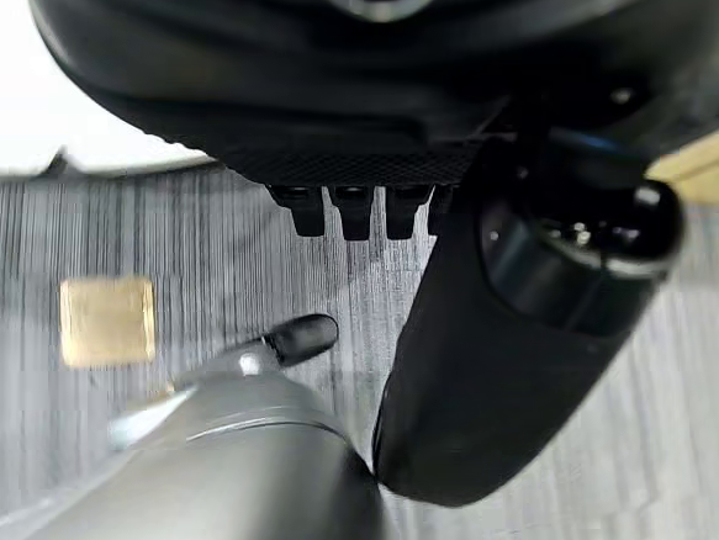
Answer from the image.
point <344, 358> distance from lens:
0.634 meters
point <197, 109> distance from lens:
0.057 meters
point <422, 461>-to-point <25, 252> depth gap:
0.528 meters
